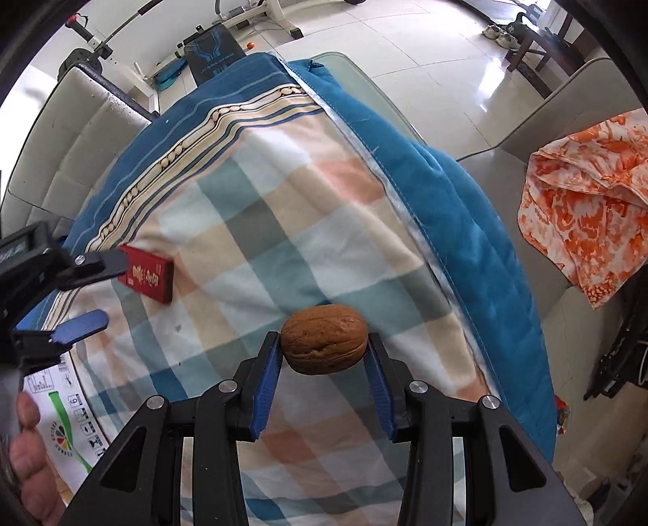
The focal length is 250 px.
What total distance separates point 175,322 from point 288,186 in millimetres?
129

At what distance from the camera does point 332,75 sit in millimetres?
159

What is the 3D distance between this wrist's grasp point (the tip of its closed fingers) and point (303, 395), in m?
0.046

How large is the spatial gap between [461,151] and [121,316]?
45.41 inches

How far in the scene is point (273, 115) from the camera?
133 mm

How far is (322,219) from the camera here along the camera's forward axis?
0.131 metres

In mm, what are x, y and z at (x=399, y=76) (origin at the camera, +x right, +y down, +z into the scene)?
(378, -958, 873)

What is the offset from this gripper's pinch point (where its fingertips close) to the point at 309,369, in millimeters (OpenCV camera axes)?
(-6, 5, -26)

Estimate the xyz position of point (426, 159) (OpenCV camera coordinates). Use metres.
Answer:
(0.059, -0.066, 0.122)

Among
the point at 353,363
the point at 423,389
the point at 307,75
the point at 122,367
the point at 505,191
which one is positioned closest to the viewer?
the point at 423,389

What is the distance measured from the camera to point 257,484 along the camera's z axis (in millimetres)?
151

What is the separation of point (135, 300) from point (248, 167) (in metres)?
0.149

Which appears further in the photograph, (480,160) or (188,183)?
(480,160)

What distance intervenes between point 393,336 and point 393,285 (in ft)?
0.091

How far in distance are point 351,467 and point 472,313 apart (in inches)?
5.27

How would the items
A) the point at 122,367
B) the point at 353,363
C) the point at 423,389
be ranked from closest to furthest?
1. the point at 423,389
2. the point at 353,363
3. the point at 122,367

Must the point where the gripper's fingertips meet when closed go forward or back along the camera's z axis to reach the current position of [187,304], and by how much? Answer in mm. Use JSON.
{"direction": "forward", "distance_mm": 32}

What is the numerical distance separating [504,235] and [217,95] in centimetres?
22.9

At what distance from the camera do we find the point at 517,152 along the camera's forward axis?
15.33 inches

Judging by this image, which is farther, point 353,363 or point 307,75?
point 307,75

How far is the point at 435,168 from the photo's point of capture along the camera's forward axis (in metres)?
0.120

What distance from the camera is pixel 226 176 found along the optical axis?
13.9cm

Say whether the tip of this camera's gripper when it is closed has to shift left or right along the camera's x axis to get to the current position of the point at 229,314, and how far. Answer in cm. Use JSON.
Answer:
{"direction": "left", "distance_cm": 6.1}

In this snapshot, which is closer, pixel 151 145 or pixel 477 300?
pixel 477 300

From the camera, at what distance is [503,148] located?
0.411 m

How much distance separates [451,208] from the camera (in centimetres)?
11.9

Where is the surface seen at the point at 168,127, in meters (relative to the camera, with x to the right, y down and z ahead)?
(-0.123, -0.118, 0.146)
